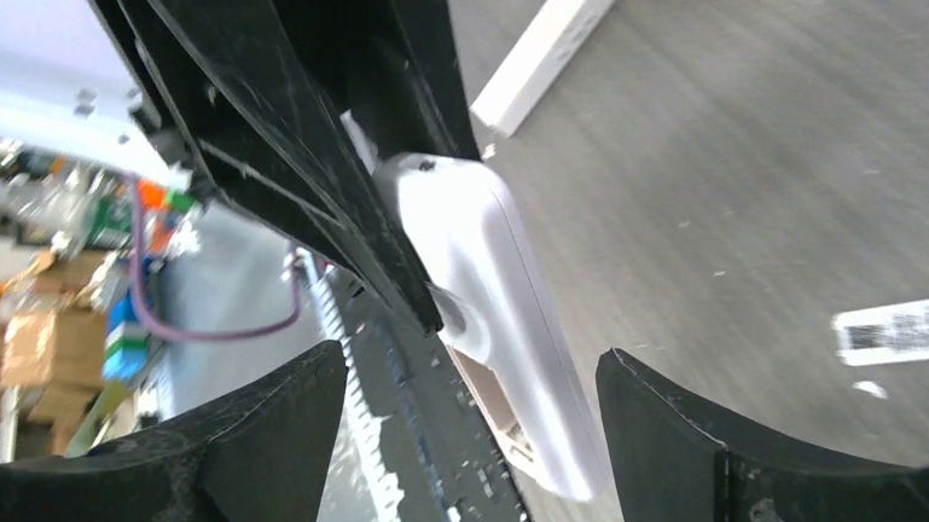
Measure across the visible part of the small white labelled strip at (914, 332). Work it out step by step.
Actual size ≈ 2.4 cm
Edge pixels: (910, 302), (919, 361)
Size in the image = √((919 - 910)² + (361 - 302)²) = 60 px
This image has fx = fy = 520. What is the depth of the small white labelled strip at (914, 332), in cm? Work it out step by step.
Distance from the camera = focal length × actual size / size in the image = 520 × 2.4 / 60 = 20.8 cm
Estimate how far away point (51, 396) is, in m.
2.560
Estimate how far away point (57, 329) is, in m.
2.686
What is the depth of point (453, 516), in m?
0.358
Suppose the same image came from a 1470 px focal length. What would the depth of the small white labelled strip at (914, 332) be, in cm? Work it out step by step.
Distance from the camera = focal length × actual size / size in the image = 1470 × 2.4 / 60 = 58.8 cm
